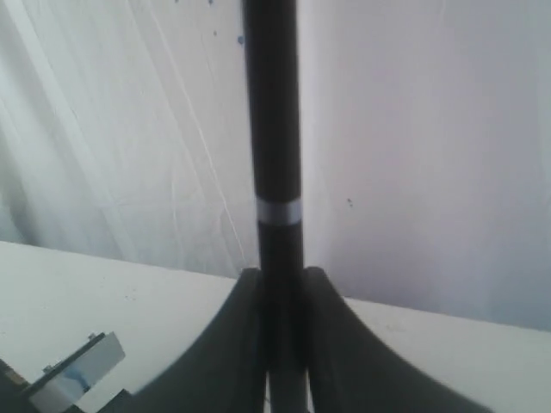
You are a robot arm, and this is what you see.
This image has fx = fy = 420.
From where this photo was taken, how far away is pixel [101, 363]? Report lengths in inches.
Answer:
13 in
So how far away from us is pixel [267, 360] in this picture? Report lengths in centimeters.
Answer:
10 cm
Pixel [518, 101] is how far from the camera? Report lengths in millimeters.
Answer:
418 mm
